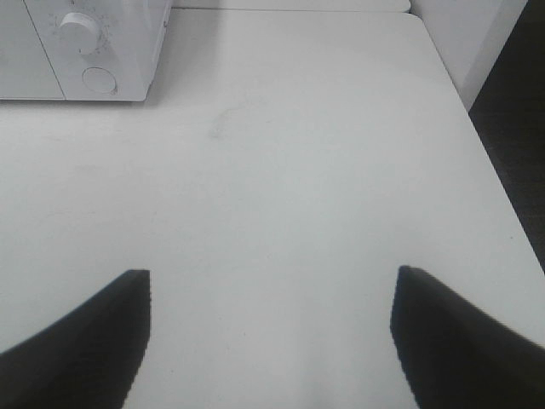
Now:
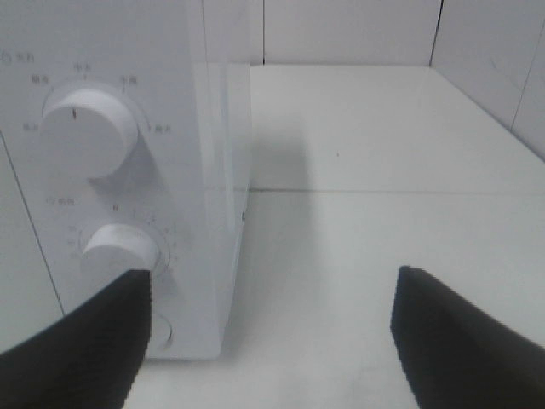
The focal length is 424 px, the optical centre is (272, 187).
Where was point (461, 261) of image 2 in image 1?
[312, 57]
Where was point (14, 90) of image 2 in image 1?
out of view
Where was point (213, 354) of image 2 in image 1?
[142, 97]
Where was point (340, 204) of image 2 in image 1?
[241, 20]
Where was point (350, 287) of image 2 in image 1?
[234, 71]
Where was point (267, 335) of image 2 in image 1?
[178, 94]
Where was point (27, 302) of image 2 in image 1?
[31, 62]
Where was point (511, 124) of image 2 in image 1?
out of view
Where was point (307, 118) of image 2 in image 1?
out of view
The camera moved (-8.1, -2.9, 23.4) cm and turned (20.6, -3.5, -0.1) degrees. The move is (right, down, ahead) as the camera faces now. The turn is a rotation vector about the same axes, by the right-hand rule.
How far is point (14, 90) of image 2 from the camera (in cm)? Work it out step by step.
Match in image 1: out of view, so can't triangulate
Estimated depth: about 18.8 cm
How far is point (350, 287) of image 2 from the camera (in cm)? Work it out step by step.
Match in image 1: (234, 71)
Lens distortion: small
Without the rotation = (234, 71) rotated by (-20.6, 3.5, 0.1) degrees = (261, 226)
Parallax in x = 261 - 350 = -89 px
Pixels from centre = 261 - 272 = -11 px
Depth = (focal length * move right - pixels from centre * move ahead) / parallax = (424 * (-8.1) - (-11) * 23.4) / (-89) = (-3434.4 - (-257.4)) / (-89) = -3177 / (-89) = 35.7 cm
